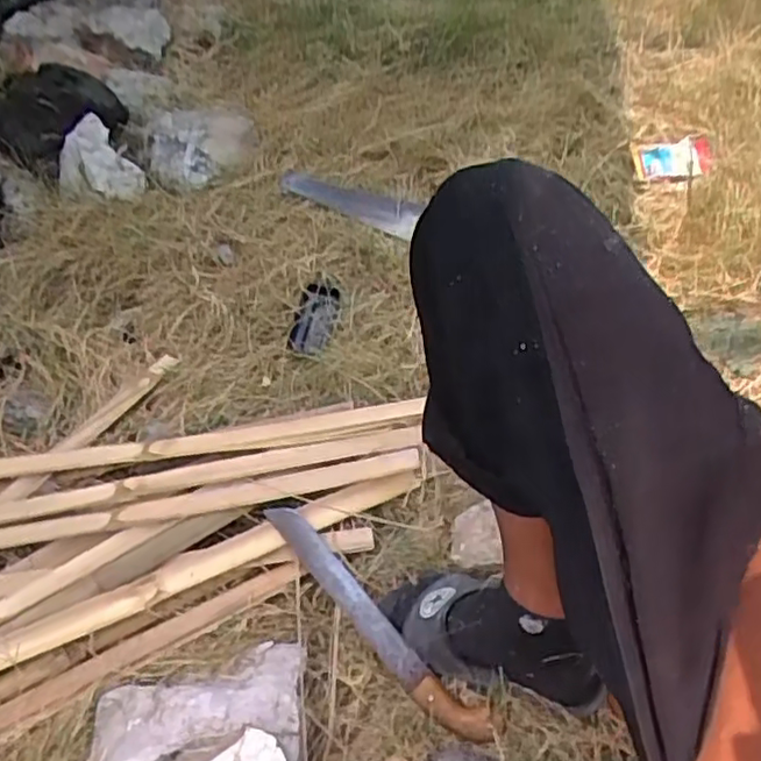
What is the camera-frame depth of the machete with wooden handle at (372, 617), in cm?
76.6
